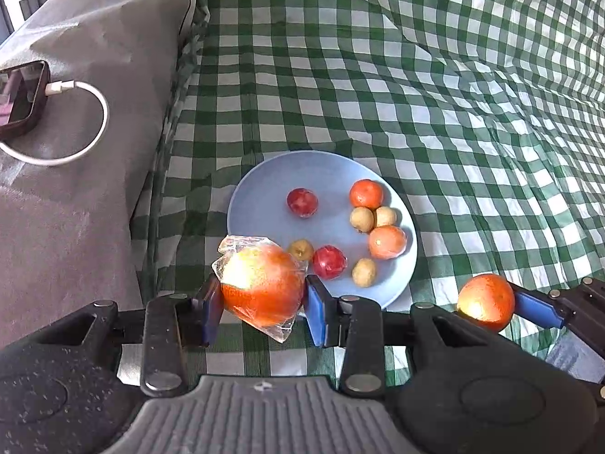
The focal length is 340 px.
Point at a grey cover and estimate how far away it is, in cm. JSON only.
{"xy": [14, 244], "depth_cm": 16.0}
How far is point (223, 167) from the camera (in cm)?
37.5
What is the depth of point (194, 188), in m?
0.36
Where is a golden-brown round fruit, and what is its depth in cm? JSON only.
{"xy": [365, 269], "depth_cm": 30.6}
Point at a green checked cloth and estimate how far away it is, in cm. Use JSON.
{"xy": [439, 41], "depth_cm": 58.3}
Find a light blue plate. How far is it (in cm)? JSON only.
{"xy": [258, 211], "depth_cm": 34.6}
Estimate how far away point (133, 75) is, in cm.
29.6
